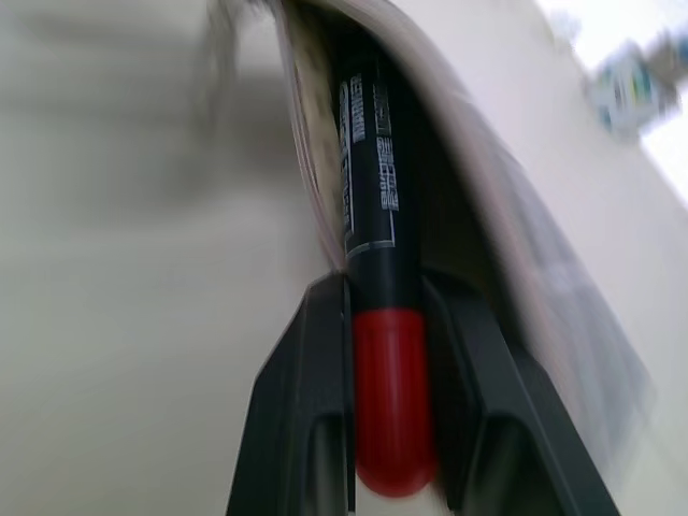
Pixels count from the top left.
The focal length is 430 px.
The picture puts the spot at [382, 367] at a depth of 0.076 metres.
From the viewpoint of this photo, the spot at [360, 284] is 0.085 metres away.
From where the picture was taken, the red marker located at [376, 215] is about 0.092 metres away.
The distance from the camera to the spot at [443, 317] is 0.074 metres.
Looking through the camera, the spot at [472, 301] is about 0.075 metres away.
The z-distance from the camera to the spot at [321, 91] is 0.113 metres.
